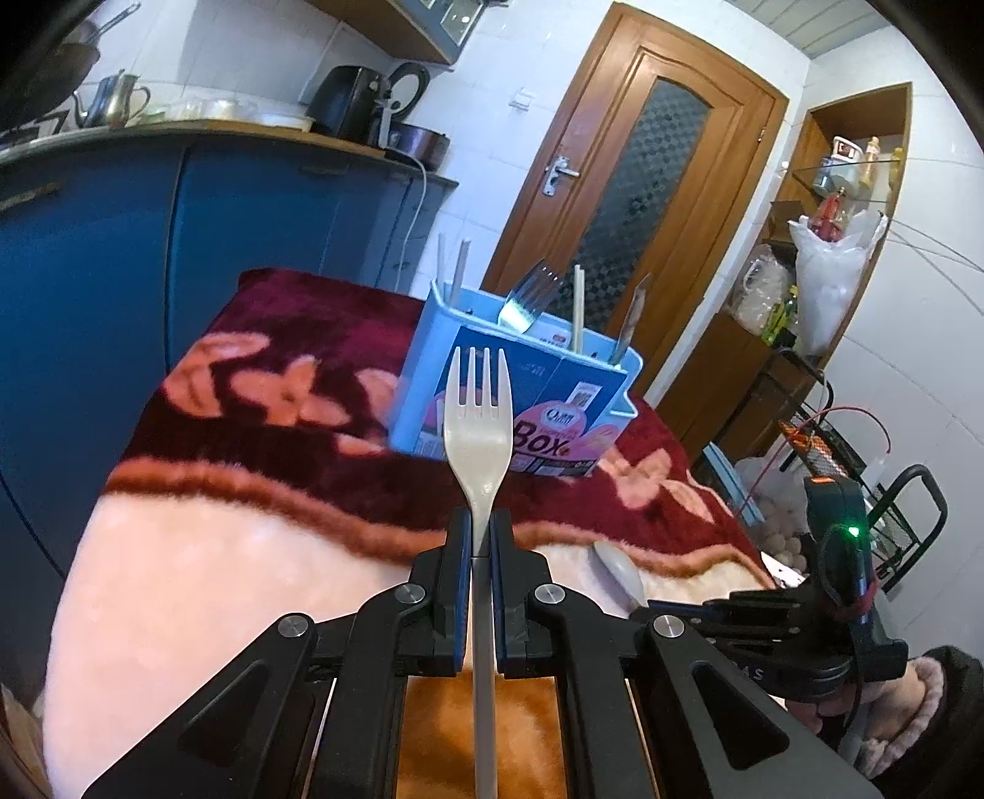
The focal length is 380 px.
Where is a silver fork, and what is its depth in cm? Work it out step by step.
Pixel: (531, 295)
Edge pixels: (514, 286), (544, 310)
Size in the image = √((544 - 514)² + (310 - 286)²) = 38 px
True size ≈ 2.8 cm
Distance from the camera = focal length × true size / size in the image = 380 × 2.8 / 38 = 28.0 cm
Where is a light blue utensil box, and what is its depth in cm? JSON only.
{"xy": [572, 406], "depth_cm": 25.7}
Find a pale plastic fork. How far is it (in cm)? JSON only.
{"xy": [476, 428], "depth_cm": 13.4}
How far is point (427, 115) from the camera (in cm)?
120.6
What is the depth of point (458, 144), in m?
1.262
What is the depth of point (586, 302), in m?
1.489
